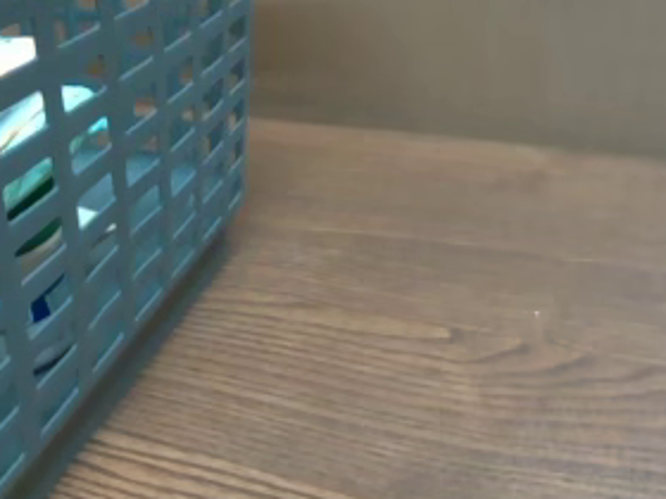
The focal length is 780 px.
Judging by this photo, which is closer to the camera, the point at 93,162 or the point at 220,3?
the point at 93,162

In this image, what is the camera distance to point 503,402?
357 mm

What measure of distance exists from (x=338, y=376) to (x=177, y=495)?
97 millimetres

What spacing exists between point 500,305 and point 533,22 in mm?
254

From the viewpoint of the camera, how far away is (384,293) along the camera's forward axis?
1.415 feet

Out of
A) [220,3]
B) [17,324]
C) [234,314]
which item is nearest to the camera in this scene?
[17,324]

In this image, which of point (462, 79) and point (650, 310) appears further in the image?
point (462, 79)

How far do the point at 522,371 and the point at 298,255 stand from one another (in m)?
0.153

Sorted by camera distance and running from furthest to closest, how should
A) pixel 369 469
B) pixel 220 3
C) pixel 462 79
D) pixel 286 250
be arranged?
pixel 462 79 > pixel 286 250 > pixel 220 3 > pixel 369 469

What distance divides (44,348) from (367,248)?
0.235m

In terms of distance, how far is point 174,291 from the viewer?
1.407 feet

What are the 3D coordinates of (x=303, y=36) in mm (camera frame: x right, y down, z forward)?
(-25, -177, 636)

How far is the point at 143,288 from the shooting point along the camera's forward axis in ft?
1.202

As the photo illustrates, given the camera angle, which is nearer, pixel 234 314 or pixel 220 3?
pixel 220 3

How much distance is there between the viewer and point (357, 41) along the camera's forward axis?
0.622 m

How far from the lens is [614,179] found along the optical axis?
552 millimetres

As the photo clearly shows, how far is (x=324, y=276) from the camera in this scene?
0.446m

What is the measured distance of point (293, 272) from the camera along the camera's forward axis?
45.0 cm

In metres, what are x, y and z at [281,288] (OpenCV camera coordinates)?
(-0.029, 0.022, 0.436)

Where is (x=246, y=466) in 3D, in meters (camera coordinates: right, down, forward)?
(-0.037, 0.090, 0.324)

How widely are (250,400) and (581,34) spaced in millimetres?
376

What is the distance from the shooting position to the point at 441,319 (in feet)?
1.351

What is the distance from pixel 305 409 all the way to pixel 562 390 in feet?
0.391
